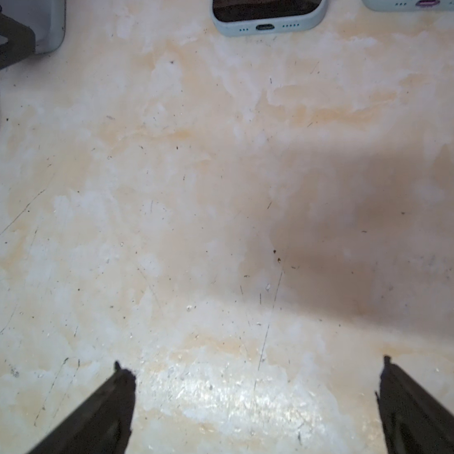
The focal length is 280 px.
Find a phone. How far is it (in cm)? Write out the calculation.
Location: (247, 13)
Edges: (211, 14), (324, 14)
Size in pixels = 324 − 211 = 113 px
Real size ≈ 7.0 cm
Depth = focal length × real size ÷ size in pixels = 280 × 7.0 ÷ 113 = 17.3 cm
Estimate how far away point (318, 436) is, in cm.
15.8
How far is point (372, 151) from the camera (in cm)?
16.1
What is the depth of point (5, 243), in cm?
21.1
